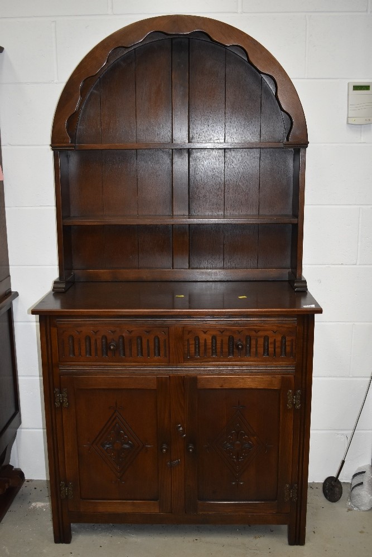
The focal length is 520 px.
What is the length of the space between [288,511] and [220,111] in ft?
5.69

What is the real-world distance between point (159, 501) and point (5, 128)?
177 centimetres

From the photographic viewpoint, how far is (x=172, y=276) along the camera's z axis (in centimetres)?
240

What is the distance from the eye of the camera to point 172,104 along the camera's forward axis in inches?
89.9

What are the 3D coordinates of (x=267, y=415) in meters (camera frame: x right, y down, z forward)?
(0.33, 0.55, 2.07)

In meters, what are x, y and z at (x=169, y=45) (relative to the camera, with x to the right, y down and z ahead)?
(-0.07, -1.01, 2.25)

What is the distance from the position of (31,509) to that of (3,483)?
20 centimetres

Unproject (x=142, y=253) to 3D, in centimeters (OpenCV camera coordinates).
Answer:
(-20, -12, 242)

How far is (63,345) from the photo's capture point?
6.67 feet

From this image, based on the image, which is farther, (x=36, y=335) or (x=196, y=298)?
(x=36, y=335)

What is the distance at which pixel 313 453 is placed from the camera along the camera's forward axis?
259 centimetres

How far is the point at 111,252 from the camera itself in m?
2.42

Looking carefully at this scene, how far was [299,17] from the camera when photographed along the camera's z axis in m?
2.23

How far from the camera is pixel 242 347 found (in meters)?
2.01

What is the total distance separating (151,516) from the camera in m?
2.17

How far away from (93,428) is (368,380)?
1344 mm

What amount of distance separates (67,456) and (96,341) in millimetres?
508

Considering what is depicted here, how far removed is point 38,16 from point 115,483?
2029 mm

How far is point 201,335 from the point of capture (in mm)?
2008

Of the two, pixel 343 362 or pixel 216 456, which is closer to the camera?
pixel 216 456
